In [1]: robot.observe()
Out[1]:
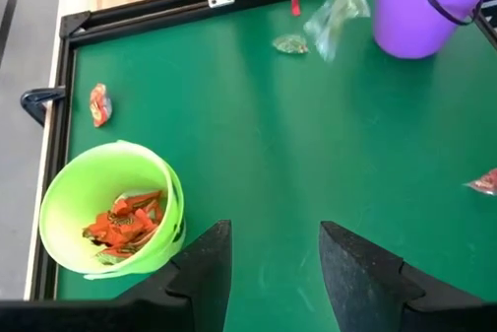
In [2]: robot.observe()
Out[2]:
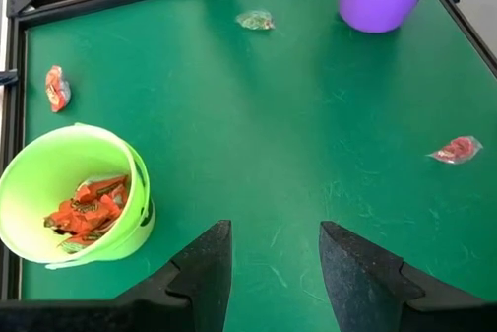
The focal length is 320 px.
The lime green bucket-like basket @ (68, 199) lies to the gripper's left.
